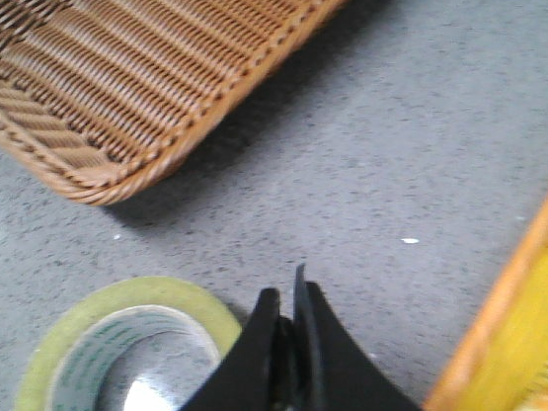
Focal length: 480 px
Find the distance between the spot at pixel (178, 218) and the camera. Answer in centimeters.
About 31.5 centimeters
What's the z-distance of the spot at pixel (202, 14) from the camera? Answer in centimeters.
About 38.0 centimeters
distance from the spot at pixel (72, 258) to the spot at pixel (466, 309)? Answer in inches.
About 9.4 inches
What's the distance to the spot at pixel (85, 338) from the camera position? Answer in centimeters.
About 24.6 centimeters
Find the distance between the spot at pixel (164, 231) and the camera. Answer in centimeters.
About 31.3 centimeters
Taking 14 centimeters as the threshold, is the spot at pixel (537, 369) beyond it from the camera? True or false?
True
